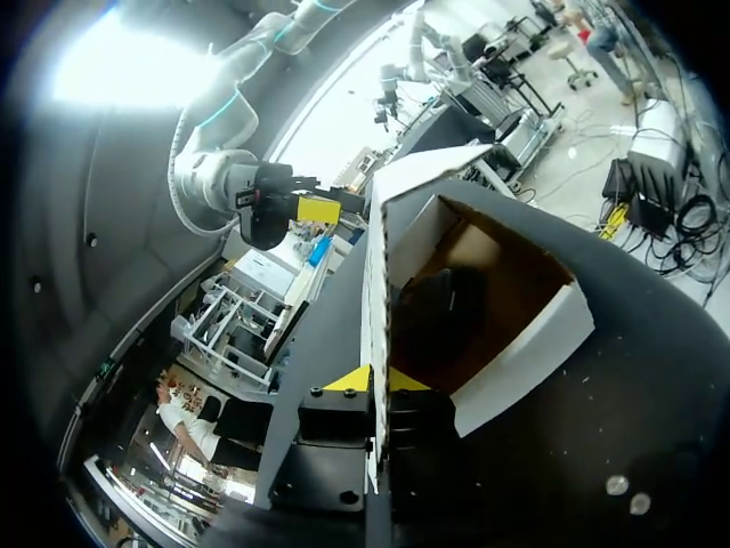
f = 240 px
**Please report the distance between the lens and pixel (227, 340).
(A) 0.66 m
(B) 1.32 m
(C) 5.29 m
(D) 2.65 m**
D

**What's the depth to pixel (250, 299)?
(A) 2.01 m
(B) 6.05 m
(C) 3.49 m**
C

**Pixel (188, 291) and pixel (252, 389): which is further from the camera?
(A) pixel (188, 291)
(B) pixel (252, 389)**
A

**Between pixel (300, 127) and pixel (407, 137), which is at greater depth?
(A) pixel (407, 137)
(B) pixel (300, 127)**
B

